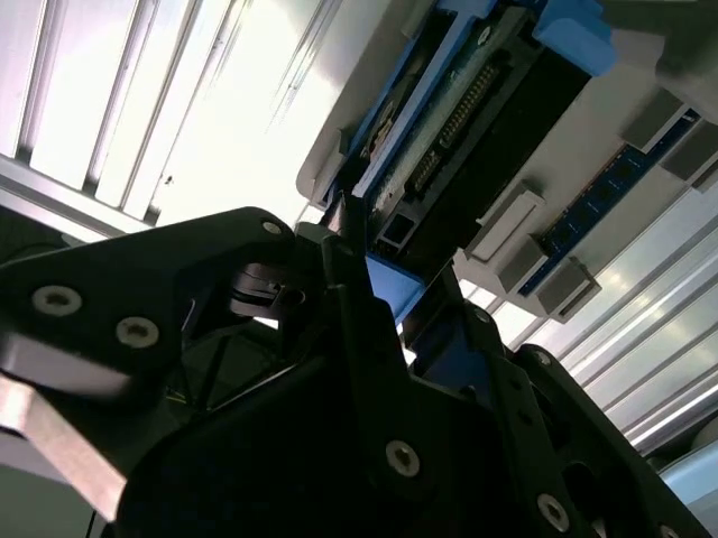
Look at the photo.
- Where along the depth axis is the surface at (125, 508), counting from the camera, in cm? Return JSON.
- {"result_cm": 5.2}
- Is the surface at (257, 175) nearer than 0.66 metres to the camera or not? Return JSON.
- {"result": true}
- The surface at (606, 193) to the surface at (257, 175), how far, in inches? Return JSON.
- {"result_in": 8.2}
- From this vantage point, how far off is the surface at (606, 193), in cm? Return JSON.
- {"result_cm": 25.6}
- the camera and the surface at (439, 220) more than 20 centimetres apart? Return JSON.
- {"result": false}
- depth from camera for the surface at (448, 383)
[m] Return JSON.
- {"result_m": 0.110}
